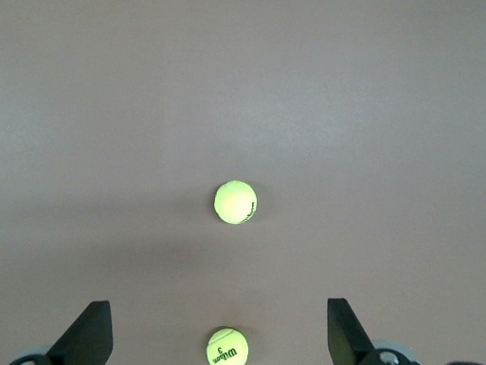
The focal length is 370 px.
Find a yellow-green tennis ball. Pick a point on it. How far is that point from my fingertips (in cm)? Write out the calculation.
Where the fingertips would meet: at (219, 305), depth ≈ 16.4 cm
Yellow-green tennis ball: at (227, 345), depth ≈ 57.6 cm
Forward = object depth − fingertip depth = 57.6 − 16.4 = 41.2 cm
Right of the fingertips ≈ -1.4 cm
Down from the fingertips ≈ 21.4 cm
Straight-line distance = √(forward² + right² + down²) = √(41.2² + (-1.4)² + 21.4²) = 46.4 cm
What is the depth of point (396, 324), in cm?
63.8
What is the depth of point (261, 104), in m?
0.606
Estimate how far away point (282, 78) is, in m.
0.605
